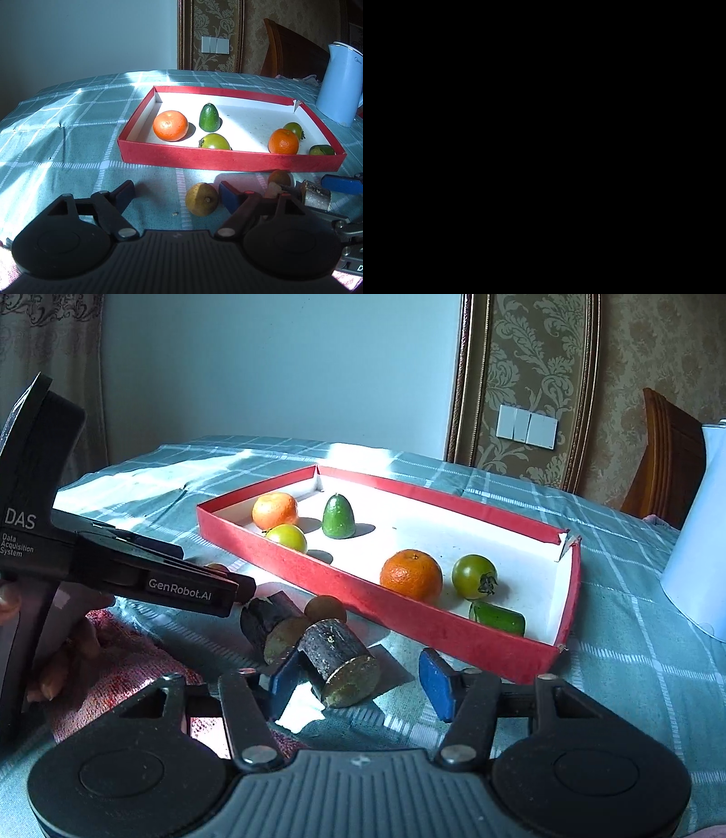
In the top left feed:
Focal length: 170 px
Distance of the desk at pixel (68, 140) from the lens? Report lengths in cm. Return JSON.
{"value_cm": 23.0}
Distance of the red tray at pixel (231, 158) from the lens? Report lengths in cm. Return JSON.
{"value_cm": 16.6}
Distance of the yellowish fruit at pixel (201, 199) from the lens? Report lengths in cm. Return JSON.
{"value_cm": 13.0}
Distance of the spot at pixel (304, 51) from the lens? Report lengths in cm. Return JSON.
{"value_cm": 96.0}
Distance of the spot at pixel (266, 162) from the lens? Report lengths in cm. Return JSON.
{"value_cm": 16.4}
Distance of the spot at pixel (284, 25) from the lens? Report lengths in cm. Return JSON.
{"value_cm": 86.8}
